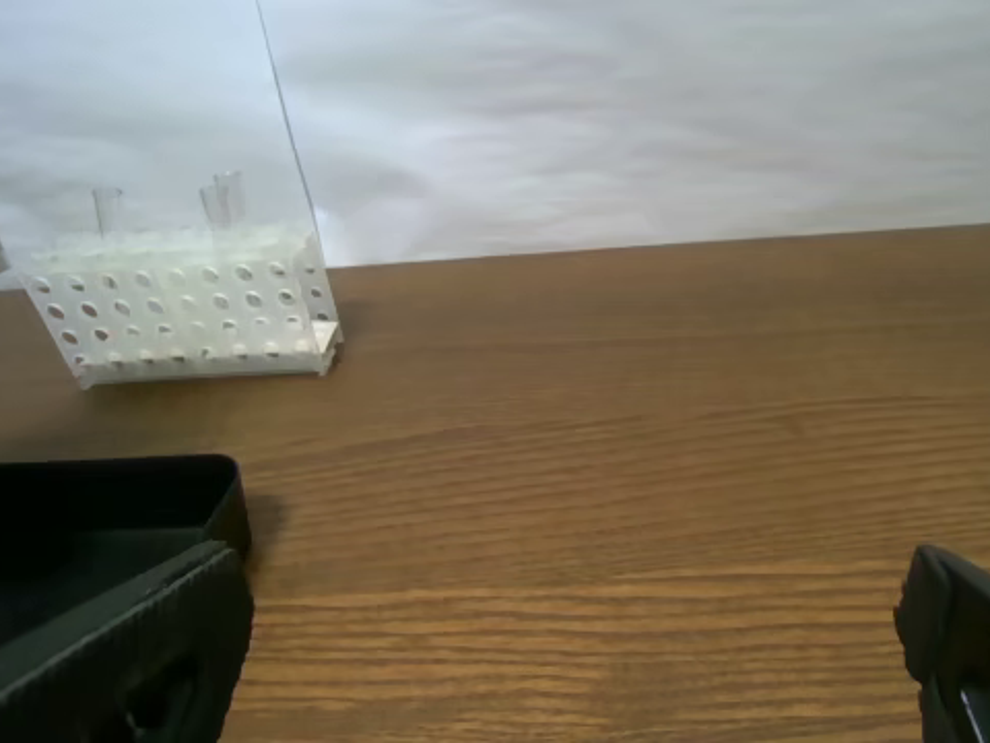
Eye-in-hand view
To center on the translucent white perforated plastic rack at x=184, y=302, the arm must translate left.
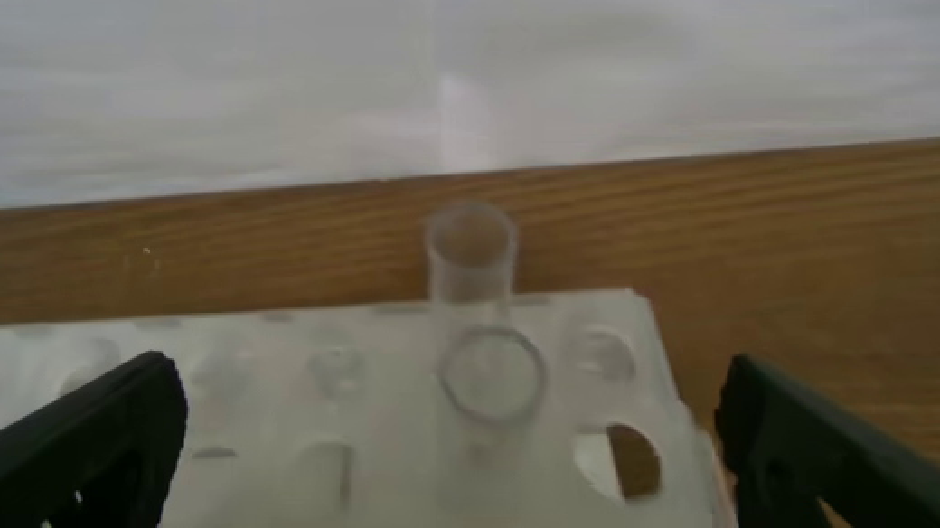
To center on the translucent white perforated plastic rack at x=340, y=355, the arm must translate left.
